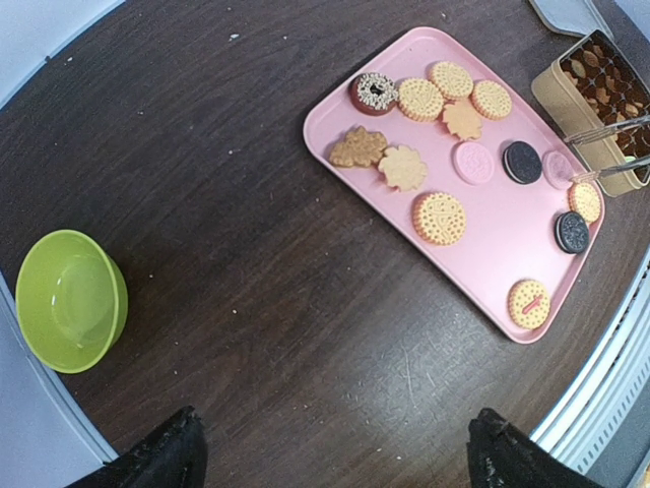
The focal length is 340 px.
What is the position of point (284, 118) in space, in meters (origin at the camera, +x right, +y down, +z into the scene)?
(-0.045, -0.126, 0.299)

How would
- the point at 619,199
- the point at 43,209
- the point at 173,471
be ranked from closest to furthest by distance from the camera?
the point at 173,471 < the point at 43,209 < the point at 619,199

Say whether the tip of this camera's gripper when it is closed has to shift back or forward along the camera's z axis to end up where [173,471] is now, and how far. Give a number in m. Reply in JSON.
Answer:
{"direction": "back", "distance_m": 0.020}

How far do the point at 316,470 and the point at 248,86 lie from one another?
0.362 m

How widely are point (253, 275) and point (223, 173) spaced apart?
0.094m

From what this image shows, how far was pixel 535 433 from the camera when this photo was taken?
28.8cm

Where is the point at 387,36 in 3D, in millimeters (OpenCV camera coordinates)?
(59, -241, 324)

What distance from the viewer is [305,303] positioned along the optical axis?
28.1cm

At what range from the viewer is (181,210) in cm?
27.9

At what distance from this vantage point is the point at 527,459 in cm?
6.1

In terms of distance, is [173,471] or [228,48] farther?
[228,48]

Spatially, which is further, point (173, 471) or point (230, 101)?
point (230, 101)

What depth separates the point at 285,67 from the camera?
0.306m

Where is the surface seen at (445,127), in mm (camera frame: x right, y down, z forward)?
(110, -125, 311)

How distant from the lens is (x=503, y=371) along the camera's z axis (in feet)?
0.957

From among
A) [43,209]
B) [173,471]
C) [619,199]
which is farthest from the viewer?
[619,199]

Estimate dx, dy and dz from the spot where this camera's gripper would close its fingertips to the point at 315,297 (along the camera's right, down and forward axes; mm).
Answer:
(-16, -18, 189)

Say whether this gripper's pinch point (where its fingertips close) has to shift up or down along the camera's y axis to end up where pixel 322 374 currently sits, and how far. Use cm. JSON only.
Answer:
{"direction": "down", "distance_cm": 4.7}

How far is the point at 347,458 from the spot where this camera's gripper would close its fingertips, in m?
0.216

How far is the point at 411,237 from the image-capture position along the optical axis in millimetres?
292

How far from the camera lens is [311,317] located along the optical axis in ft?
0.918

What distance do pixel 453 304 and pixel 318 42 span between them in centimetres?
29.6

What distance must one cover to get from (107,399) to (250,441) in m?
0.141

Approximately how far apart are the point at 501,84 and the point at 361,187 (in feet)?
0.688

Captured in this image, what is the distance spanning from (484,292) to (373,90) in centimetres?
21.3

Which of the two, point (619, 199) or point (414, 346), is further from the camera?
point (619, 199)

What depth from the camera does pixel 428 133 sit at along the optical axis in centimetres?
30.8
